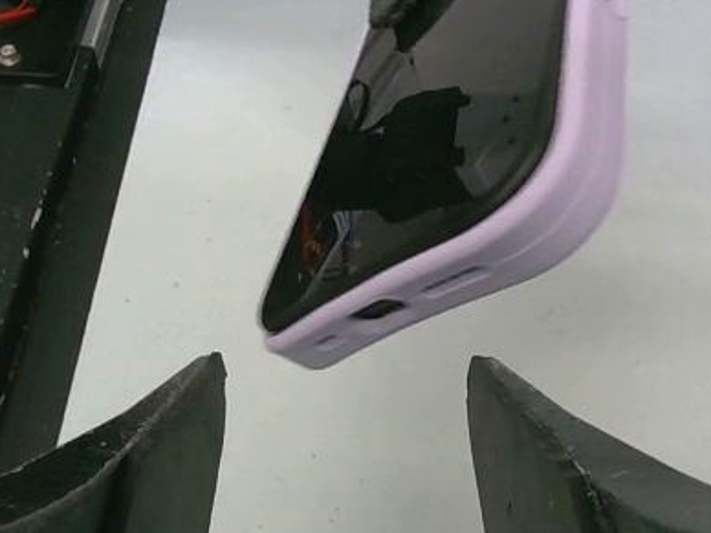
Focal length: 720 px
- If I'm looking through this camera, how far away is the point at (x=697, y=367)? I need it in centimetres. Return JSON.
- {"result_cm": 39.4}
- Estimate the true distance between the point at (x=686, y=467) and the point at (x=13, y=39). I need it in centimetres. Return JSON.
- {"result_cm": 49.1}
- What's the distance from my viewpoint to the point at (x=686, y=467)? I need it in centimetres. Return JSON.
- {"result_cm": 35.9}
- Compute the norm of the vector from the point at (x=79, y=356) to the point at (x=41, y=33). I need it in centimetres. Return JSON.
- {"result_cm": 25.1}
